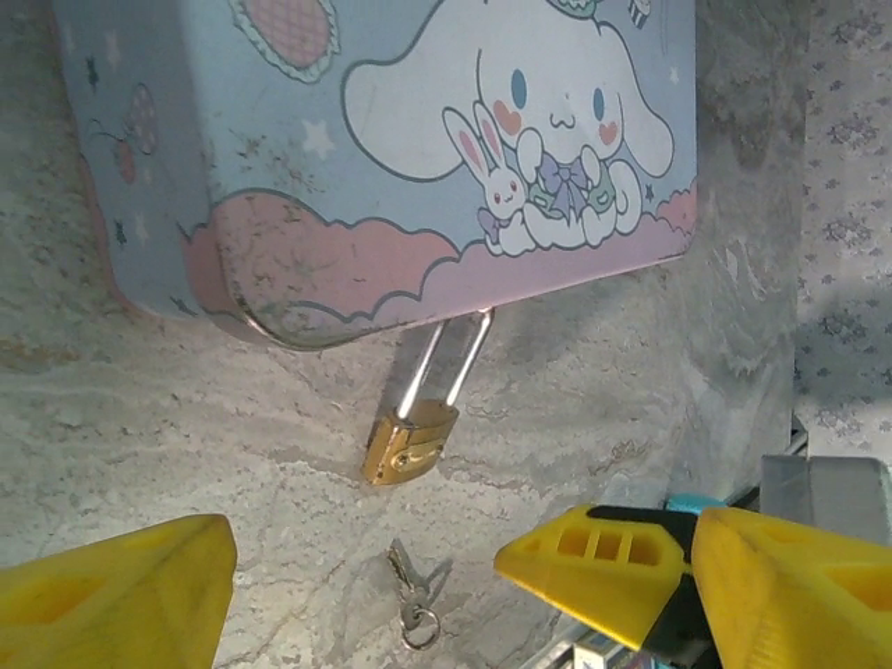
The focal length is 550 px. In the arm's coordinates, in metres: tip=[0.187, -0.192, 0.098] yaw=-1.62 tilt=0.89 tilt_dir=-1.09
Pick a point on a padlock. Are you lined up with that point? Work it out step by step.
Padlock: pixel (410, 435)
Spot straight below the gripper: (232, 451)
Gap right in the picture ≈ 0.048 m
Gap up in the picture ≈ 0.000 m
Picture right, in the arm's axes = (cos(yaw), sin(yaw)) = (cos(-1.62), sin(-1.62)) = (-0.049, -0.999)
Picture up, in the arm's axes = (-sin(yaw), cos(yaw)) = (0.999, -0.049)
Move = gap right * picture right + gap up * picture up = 0.048 * (-0.049, -0.999) + 0.000 * (0.999, -0.049) = (-0.002, -0.048) m
Target = tip + move = (0.187, -0.192) + (-0.002, -0.048) = (0.185, -0.240) m
Length of the move = sqrt((-0.002)^2 + (-0.048)^2) = 0.048 m
Lined up (within 0.02 m)? 0.048 >= 0.02, so no
